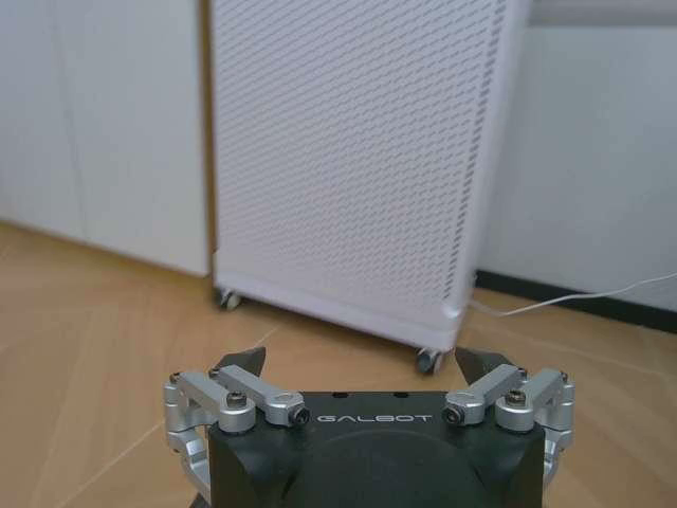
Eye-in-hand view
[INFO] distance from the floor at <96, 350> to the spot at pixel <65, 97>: 0.611 m.
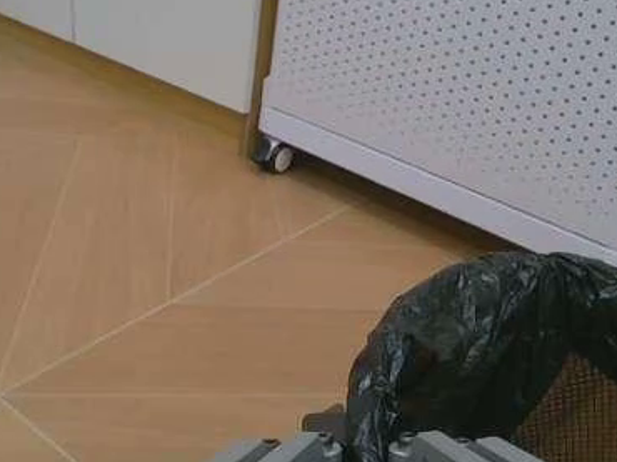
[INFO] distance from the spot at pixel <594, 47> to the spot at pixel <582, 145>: 0.104 m.
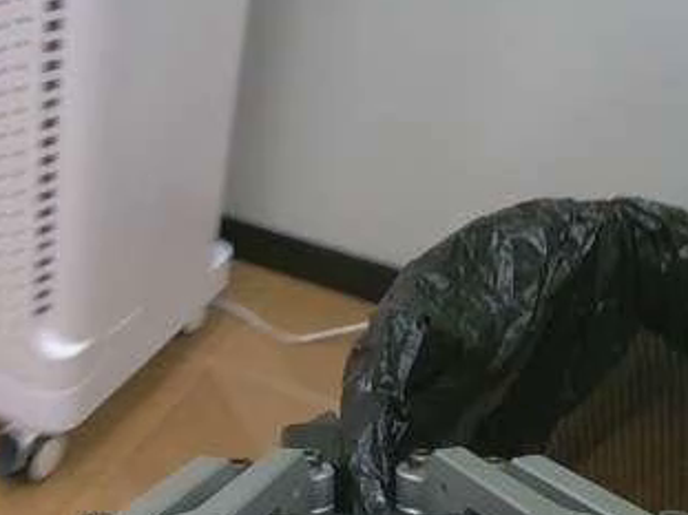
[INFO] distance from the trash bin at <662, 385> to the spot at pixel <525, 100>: 0.723 m.
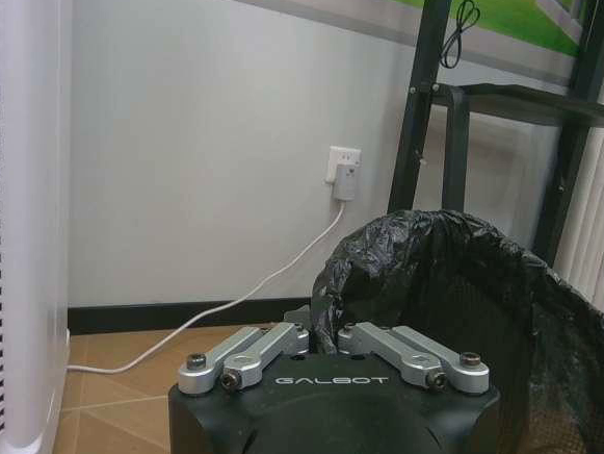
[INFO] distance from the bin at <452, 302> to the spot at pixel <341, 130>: 0.712 m.
